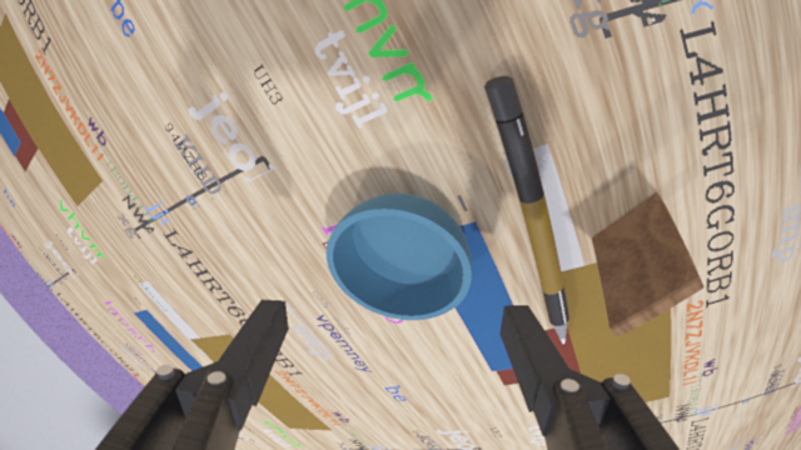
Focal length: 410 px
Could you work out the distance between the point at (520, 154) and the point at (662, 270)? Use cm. 6.2 cm
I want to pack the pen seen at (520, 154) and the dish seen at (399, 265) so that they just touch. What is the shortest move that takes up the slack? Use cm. 2.4 cm
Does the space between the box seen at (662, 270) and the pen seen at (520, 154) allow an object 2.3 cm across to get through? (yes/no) no
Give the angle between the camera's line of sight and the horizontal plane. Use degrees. 51 degrees
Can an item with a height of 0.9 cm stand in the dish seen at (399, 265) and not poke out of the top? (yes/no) yes
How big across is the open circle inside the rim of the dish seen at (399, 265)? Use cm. 5.3 cm
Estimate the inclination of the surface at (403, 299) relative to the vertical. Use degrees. 12 degrees
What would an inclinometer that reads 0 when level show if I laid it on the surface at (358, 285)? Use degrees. 83 degrees
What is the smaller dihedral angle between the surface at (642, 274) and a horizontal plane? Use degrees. 90 degrees
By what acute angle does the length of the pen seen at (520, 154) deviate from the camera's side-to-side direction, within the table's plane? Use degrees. 67 degrees
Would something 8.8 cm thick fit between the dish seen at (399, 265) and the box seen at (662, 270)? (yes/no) no
